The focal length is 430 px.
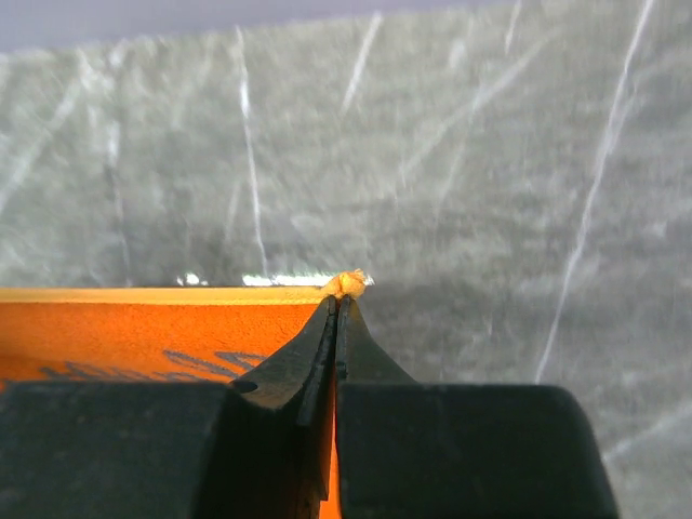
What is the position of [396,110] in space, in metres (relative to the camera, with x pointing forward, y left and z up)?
(0.252, -0.025, 0.087)

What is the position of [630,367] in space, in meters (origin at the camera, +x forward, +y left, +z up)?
(0.219, -0.144, -0.057)

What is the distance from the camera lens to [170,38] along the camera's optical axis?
28.6cm

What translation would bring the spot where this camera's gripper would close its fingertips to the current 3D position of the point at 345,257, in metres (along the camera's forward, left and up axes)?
(0.104, 0.000, 0.018)

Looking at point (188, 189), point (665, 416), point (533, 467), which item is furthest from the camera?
point (188, 189)

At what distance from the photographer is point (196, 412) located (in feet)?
0.11

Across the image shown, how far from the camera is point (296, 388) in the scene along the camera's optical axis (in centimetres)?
7.3

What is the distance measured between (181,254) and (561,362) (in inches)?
9.27

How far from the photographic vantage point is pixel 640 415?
0.22 meters

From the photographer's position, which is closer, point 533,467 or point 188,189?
point 533,467

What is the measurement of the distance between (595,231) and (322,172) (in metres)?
0.16

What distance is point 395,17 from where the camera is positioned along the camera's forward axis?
0.837 ft

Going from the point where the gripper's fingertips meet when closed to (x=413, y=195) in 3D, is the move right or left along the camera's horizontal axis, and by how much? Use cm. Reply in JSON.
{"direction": "right", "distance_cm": 4.0}

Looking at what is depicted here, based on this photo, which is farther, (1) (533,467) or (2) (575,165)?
(2) (575,165)

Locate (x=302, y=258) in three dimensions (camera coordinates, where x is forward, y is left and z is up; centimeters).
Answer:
(25.8, 3.1, -0.1)

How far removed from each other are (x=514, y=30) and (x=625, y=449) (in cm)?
23.5

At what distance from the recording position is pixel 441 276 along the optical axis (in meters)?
0.24

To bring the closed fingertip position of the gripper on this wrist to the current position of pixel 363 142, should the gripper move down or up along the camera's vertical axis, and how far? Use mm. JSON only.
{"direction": "up", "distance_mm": 87}

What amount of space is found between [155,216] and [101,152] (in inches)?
2.52

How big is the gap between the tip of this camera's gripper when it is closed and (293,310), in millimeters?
24

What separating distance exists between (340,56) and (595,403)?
0.24 metres

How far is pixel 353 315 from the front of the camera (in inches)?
4.95

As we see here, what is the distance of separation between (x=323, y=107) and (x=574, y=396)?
0.22 metres

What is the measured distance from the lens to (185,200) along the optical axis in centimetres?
27.7

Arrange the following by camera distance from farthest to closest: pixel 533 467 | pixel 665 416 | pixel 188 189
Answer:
pixel 188 189, pixel 665 416, pixel 533 467

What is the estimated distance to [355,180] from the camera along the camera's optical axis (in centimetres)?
25.4

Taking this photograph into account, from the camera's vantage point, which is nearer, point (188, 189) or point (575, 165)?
point (575, 165)
